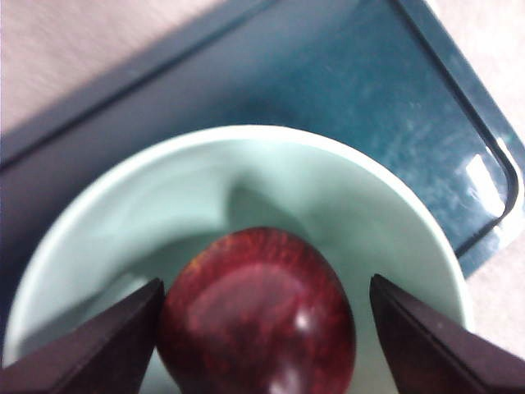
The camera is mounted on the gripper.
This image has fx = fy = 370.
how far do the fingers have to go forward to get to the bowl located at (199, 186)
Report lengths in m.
About 0.023 m.
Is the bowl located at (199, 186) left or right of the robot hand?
Left.
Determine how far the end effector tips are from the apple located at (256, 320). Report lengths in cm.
About 2.9 cm straight-line.
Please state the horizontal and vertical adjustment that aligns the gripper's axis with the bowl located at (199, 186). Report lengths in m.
You'd move 0.026 m to the left and 0.027 m up.
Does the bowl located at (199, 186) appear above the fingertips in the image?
Yes.
